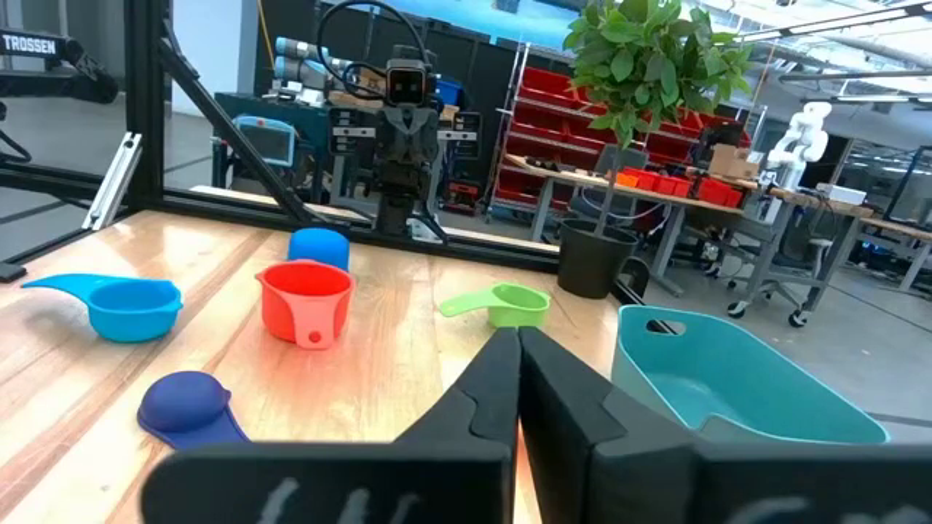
To line up with the red cup @ <296, 277>, the gripper must shift left.
Relative to the end effector, the light blue cup @ <137, 325> falls on the left.
The along-axis distance from the fingertips to the red cup @ <296, 277> works out to 0.336 metres.
Projected onto the approach axis, the distance from the fingertips to the light blue cup @ <137, 325> comes to 0.237 metres.
